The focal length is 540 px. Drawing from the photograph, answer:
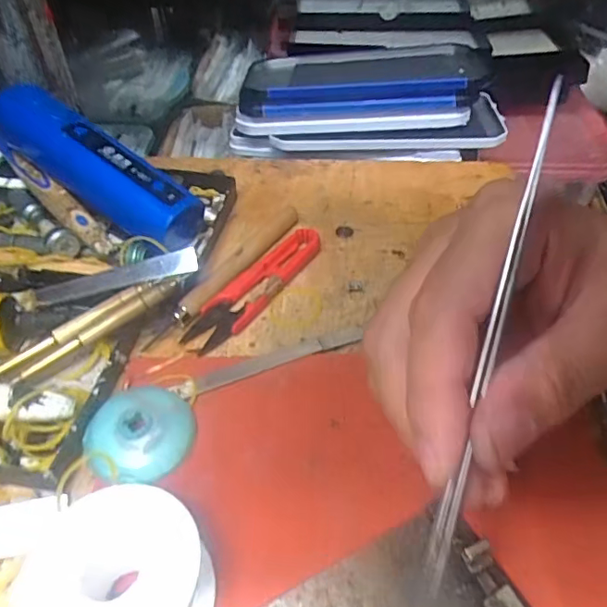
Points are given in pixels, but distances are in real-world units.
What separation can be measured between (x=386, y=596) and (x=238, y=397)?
0.329ft

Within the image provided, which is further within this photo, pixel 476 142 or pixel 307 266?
pixel 476 142

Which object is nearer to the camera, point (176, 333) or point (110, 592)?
point (110, 592)

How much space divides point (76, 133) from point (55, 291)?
0.298 ft

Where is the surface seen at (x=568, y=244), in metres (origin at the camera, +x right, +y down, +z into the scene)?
(0.080, -0.018, 0.161)

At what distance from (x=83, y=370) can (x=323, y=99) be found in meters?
0.24

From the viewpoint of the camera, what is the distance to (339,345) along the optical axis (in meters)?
0.26

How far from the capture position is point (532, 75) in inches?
17.33

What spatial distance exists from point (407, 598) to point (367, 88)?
31.1 cm

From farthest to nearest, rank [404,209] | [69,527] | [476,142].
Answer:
[476,142]
[404,209]
[69,527]

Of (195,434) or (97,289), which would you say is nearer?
(195,434)

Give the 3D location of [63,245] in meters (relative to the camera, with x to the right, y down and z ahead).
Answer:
(-0.128, -0.031, 0.285)

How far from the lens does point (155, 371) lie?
0.821ft

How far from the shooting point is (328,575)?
0.610 ft

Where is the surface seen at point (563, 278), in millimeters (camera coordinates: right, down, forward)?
(79, -8, 164)

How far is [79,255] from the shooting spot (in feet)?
0.96

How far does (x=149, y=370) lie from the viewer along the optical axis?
25.1 cm

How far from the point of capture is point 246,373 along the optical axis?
25.1cm

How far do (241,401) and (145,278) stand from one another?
0.263 feet

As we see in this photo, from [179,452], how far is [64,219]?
0.517 ft

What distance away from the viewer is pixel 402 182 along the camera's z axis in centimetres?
36.3

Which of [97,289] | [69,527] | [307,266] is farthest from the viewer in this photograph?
[307,266]

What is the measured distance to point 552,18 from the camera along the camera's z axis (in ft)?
1.66
